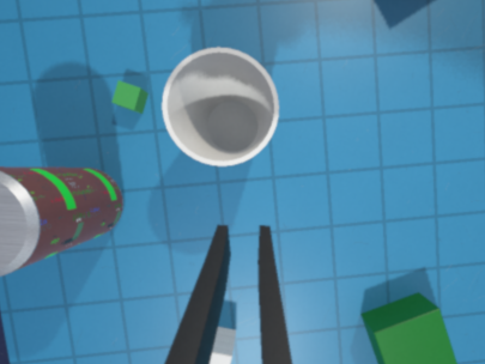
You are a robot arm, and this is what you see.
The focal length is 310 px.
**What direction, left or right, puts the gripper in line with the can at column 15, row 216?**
Left.

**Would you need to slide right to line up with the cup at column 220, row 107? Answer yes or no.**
No.

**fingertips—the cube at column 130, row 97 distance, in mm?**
Around 213 mm.

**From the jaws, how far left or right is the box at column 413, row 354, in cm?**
14.0 cm to the right.

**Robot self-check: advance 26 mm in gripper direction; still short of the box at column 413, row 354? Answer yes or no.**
Yes.

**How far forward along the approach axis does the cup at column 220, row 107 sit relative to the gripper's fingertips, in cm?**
Around 19.4 cm.

